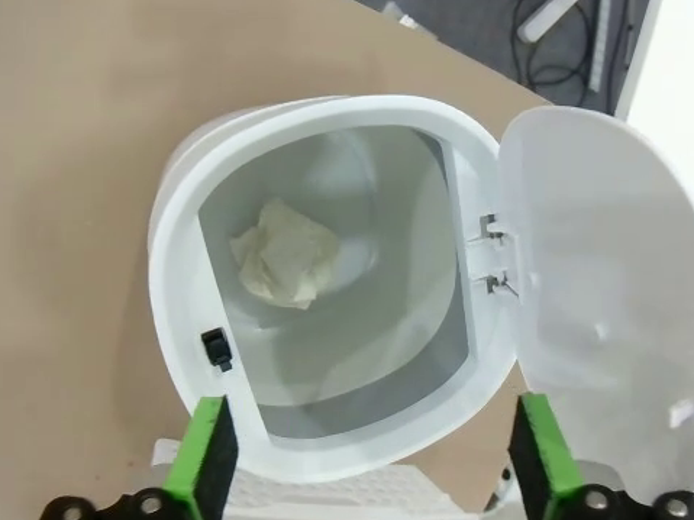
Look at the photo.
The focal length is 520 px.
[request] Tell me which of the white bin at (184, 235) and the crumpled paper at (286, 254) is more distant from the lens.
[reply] The crumpled paper
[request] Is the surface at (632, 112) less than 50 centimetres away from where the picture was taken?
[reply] Yes
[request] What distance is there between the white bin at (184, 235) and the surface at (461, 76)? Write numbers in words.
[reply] Twenty-two centimetres
